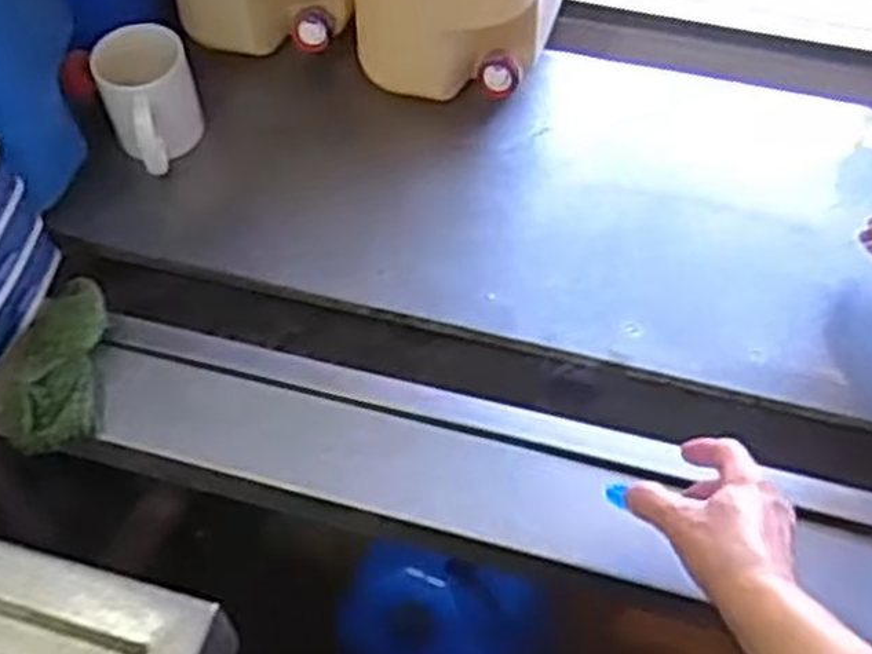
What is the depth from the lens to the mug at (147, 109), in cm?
94.3
